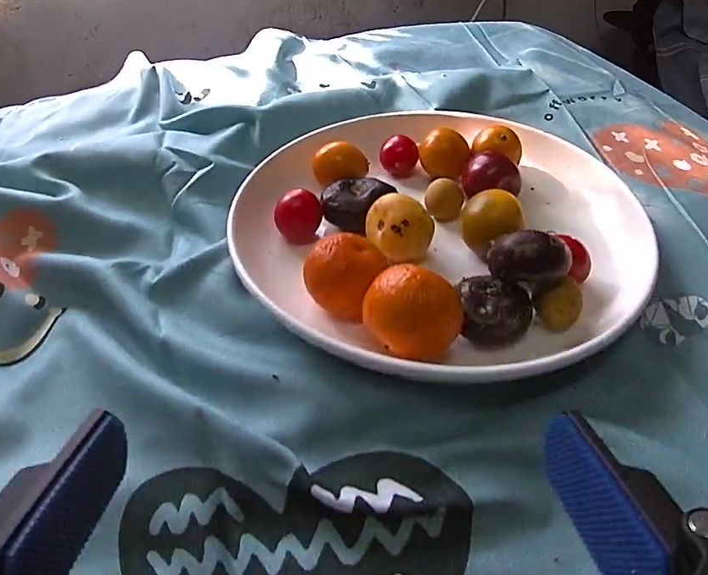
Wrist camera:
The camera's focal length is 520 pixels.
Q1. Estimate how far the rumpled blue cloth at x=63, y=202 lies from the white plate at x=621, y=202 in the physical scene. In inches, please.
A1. Approx. 15.0 inches.

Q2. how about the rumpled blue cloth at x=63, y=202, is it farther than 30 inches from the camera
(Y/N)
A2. N.

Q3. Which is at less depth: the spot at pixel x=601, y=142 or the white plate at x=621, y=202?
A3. The white plate at x=621, y=202.

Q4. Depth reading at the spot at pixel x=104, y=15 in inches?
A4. Approx. 34.6 inches.

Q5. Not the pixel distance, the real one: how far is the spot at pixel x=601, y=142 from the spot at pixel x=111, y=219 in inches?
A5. Approx. 15.6 inches.

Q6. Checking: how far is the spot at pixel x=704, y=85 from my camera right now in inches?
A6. Approx. 32.4 inches.

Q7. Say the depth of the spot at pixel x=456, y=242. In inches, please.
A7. Approx. 12.5 inches.

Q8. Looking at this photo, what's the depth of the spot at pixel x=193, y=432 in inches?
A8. Approx. 8.4 inches.

